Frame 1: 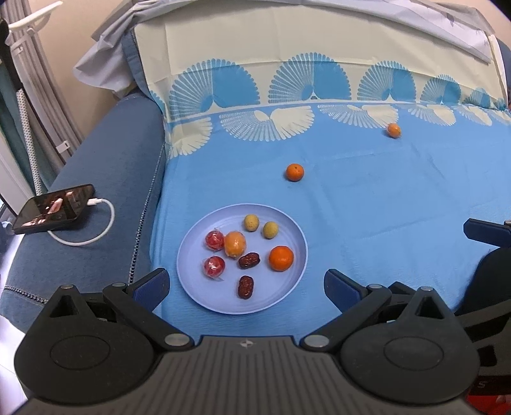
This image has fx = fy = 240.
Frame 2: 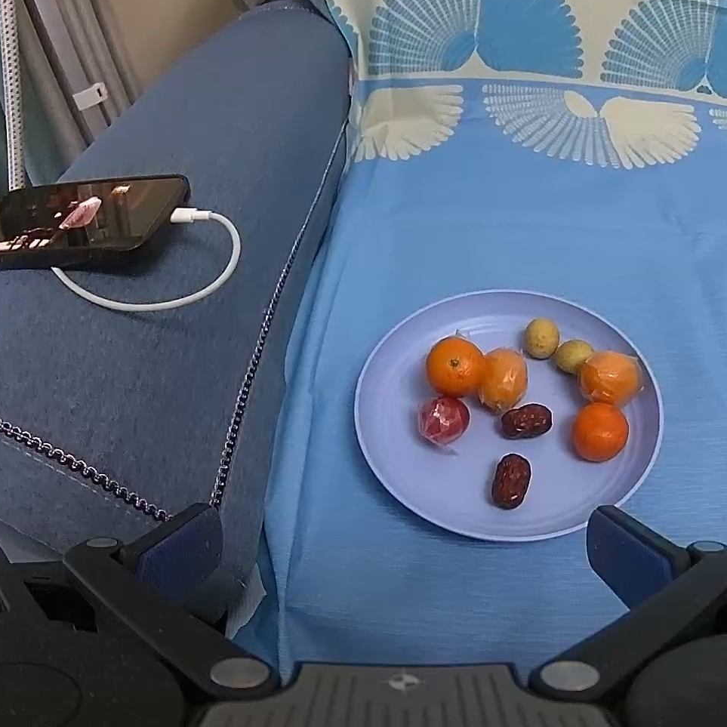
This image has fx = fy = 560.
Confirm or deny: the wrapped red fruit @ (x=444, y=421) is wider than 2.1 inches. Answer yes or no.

No.

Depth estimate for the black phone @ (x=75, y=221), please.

11.3 inches.

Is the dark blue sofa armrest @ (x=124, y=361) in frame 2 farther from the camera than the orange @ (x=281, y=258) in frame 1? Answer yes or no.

No.

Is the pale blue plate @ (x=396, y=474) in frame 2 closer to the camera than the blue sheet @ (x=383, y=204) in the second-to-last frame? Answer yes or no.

Yes.

